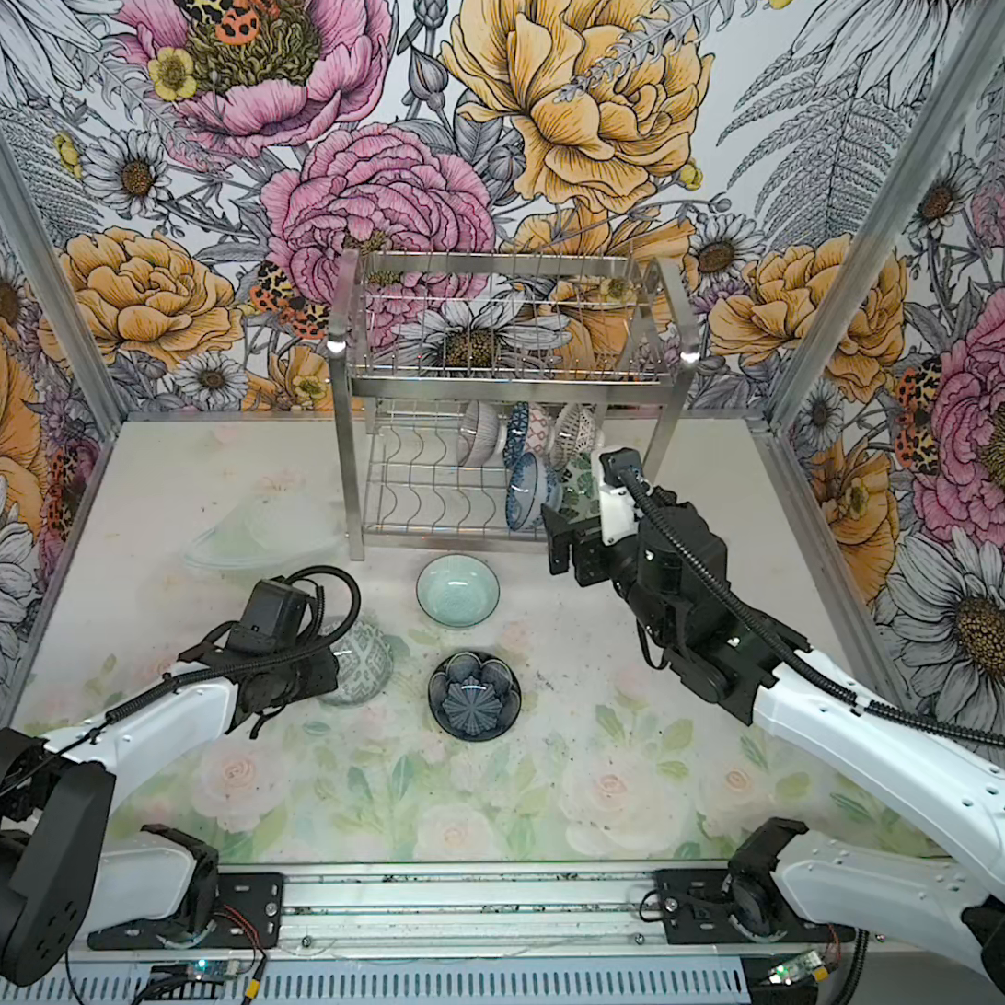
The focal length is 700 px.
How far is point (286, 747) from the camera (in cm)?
86.7
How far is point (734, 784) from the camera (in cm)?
84.4
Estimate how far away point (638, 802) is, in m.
0.83
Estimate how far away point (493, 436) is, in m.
1.08
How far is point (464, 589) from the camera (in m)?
1.00
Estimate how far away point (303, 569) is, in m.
0.83
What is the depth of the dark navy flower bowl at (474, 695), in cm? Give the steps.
Edge pixels: (441, 662), (507, 728)
Real size ≈ 11.3 cm
Apparent size = sqrt((507 - 441)^2 + (728 - 662)^2) = 93 px
Depth = focal length * real size / apparent size = 700 * 11.3 / 93 = 85.1 cm
